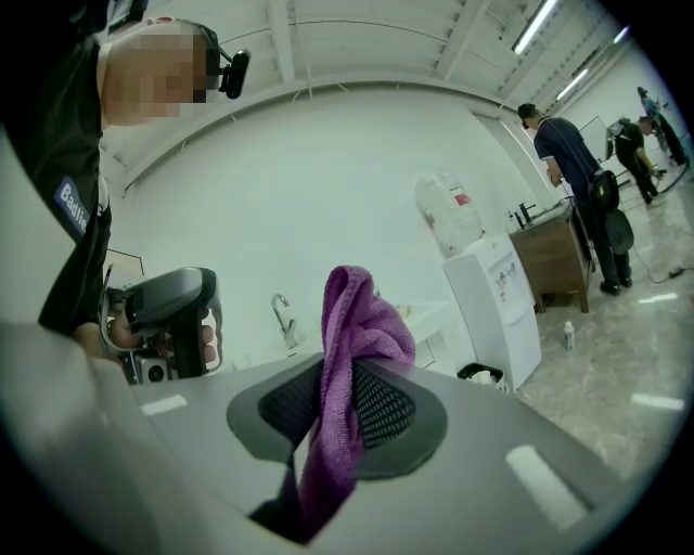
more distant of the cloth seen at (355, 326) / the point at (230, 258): point at (230, 258)
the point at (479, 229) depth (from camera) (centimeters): 73.0
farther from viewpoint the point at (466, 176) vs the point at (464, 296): point at (466, 176)
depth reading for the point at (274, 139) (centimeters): 104.4
